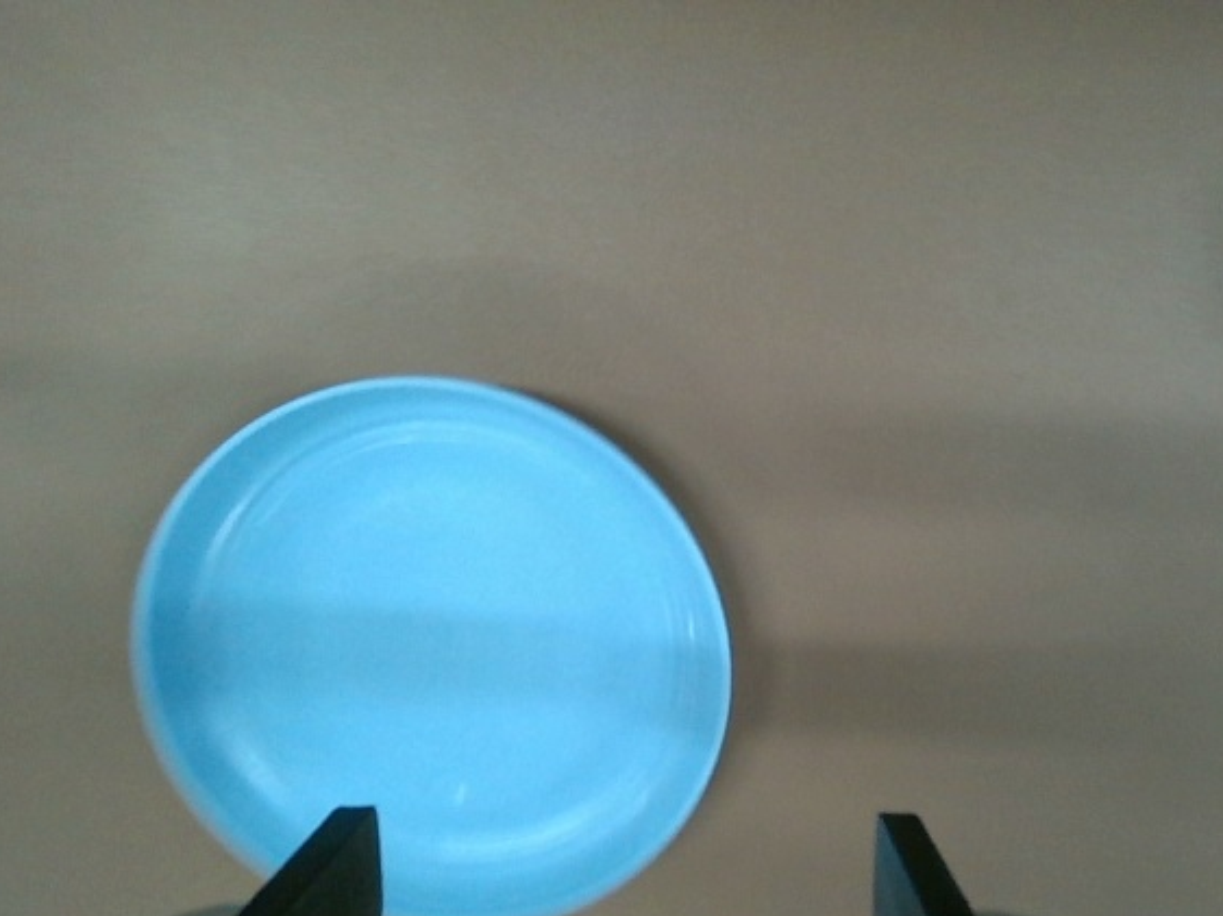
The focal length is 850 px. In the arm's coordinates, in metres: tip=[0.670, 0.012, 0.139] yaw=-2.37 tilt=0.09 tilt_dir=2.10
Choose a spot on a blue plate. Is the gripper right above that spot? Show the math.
Blue plate: pixel (421, 603)
Where the gripper would land: (664, 622)
Error right in the image ≈ -0.085 m
Error up in the image ≈ 0.006 m
Image right, in the arm's axes = (cos(yaw), sin(yaw)) = (cos(-2.37), sin(-2.37)) = (-0.717, -0.697)
Image up, in the arm's axes = (-sin(yaw), cos(yaw)) = (0.697, -0.717)
Move = error right × image right + error up × image up = -0.085 × (-0.717, -0.697) + 0.006 × (0.697, -0.717) = (0.065, 0.055) m
New position = tip + move = (0.670, 0.012) + (0.065, 0.055) = (0.735, 0.067) m
Distance to move = √(0.065² + 0.055²) = 0.085 m
Lined up (within 0.02 m)? 0.085 ≥ 0.02, so no
